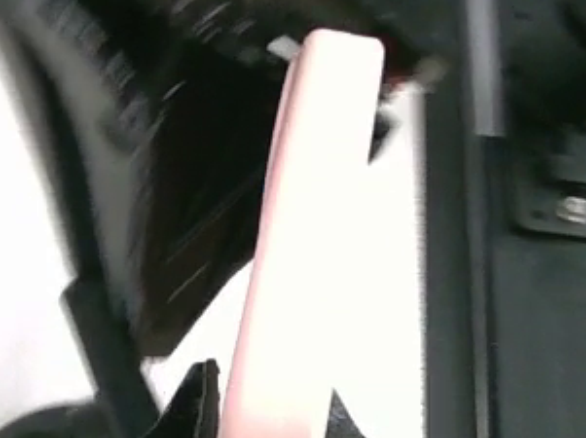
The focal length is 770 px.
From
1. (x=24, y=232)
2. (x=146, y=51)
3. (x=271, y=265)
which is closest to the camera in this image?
(x=271, y=265)

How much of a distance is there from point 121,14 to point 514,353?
0.950 feet

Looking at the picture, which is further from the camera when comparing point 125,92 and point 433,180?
point 433,180

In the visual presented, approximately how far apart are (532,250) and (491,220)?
26 millimetres

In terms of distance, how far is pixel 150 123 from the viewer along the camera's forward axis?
151 millimetres

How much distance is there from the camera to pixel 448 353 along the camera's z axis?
37.2 cm

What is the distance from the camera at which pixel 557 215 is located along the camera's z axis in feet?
1.31

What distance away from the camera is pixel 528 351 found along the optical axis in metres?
0.38

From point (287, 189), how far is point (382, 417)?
27.8 cm

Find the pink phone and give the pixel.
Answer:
(300, 209)

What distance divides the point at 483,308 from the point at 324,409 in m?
0.30

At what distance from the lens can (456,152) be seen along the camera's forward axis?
0.43 meters

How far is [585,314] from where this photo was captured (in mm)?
388

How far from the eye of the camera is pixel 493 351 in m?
0.37

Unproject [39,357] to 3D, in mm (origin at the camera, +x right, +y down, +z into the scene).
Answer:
(-115, 63, 338)

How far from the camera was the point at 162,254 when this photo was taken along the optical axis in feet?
0.56

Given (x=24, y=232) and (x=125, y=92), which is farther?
(x=24, y=232)

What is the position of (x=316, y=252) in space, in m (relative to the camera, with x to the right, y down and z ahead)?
(0.003, 0.004, 0.098)
